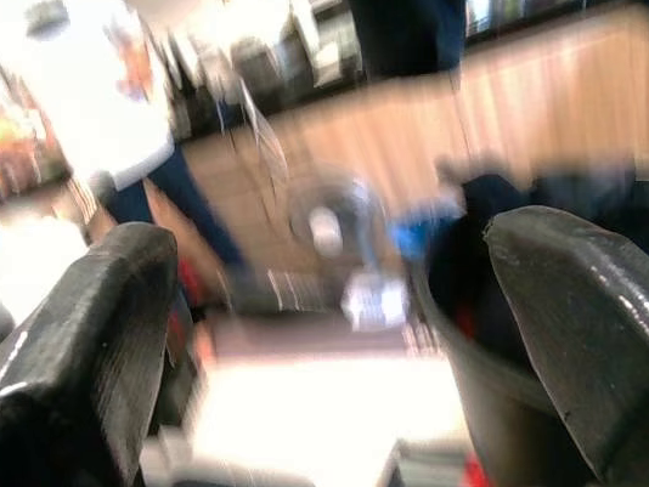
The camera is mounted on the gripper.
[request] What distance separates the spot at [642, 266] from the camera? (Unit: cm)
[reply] 6.9 cm
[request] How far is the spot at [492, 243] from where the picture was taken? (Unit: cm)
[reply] 10.3 cm
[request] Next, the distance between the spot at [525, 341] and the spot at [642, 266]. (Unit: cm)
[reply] 3.1 cm
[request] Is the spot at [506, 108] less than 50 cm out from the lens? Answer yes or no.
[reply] No
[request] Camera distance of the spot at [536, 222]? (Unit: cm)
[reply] 8.6 cm
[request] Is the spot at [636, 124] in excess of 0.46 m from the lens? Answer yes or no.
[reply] Yes
